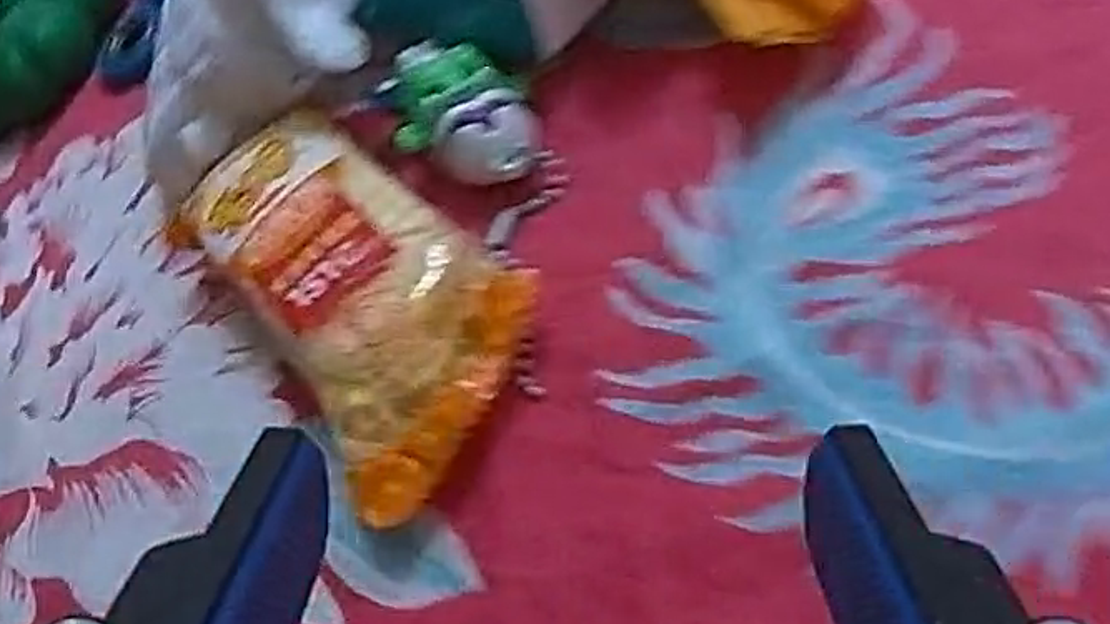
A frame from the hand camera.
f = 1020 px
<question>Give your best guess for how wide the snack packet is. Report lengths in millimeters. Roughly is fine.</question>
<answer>42</answer>
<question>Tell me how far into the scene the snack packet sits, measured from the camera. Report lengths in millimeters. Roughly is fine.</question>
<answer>179</answer>
